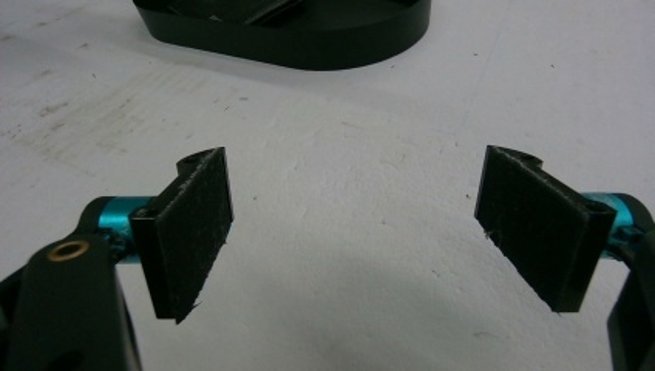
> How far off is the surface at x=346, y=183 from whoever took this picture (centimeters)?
~17.0 centimeters
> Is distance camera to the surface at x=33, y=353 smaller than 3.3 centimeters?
Nope
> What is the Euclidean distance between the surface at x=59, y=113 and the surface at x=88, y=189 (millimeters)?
~106 millimeters
